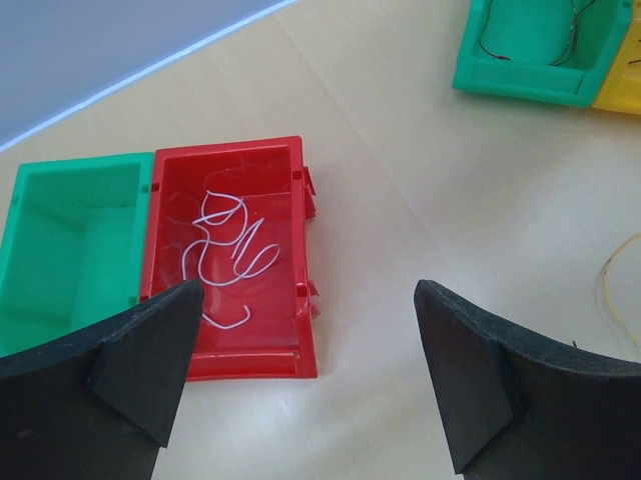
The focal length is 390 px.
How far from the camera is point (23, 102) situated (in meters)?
0.416

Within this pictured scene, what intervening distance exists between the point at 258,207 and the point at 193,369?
15.1 cm

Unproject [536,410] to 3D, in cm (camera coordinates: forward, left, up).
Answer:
(6.8, -3.7, -2.9)

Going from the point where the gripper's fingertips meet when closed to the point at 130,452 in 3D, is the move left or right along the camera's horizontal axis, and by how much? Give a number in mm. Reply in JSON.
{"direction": "left", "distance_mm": 42}

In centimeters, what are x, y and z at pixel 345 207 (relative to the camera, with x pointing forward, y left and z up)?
(36.5, -2.0, 3.6)

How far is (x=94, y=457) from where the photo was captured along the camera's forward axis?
0.267ft

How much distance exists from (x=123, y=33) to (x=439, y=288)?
440 mm

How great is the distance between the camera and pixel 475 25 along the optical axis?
1.086ft

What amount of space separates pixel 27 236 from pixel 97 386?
0.304 meters

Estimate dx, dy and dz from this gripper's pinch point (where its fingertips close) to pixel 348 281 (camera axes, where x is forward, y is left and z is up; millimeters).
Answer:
(193, -27, -15)

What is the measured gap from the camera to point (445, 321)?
0.118 meters

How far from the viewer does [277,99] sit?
413 mm

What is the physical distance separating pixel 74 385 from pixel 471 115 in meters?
0.394

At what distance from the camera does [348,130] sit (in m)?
0.391

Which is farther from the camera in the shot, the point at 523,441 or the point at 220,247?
the point at 220,247

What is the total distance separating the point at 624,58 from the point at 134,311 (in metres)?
0.397

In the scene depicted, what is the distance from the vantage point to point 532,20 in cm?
40.7

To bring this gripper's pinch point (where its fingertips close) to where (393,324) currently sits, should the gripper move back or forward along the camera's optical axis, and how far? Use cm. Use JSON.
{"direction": "forward", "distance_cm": 17.7}

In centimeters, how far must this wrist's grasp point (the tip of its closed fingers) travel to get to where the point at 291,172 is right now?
16.2

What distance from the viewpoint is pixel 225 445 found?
311 millimetres

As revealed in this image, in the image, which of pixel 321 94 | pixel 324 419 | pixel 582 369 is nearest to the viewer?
pixel 582 369

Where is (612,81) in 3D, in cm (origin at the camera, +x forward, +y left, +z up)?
(32.1, -24.0, 13.6)

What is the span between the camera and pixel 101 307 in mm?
356

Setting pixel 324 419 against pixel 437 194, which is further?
pixel 437 194

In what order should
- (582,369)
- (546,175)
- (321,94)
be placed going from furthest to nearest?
1. (321,94)
2. (546,175)
3. (582,369)

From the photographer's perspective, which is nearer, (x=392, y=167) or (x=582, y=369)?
(x=582, y=369)

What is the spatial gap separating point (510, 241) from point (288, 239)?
0.634ft
